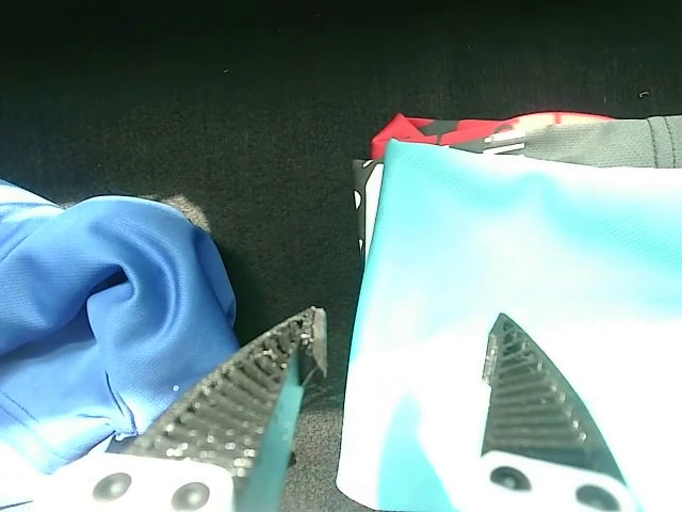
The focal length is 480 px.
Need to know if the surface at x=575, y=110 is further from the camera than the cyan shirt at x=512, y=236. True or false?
True.
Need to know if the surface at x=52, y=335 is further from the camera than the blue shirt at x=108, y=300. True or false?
True.
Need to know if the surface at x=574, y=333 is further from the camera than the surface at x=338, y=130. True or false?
False.
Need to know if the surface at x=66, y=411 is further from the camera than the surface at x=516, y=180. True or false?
True.
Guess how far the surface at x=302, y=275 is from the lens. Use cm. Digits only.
27.3
